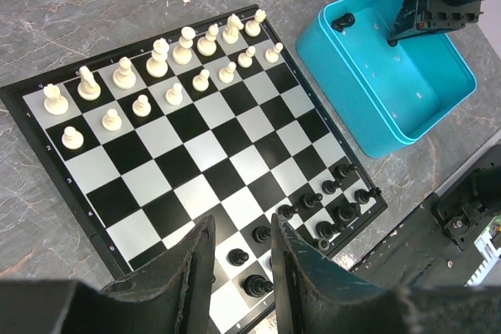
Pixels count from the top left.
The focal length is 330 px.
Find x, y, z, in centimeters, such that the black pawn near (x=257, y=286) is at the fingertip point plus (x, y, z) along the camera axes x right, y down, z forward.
1.2, 7.4, 14.6

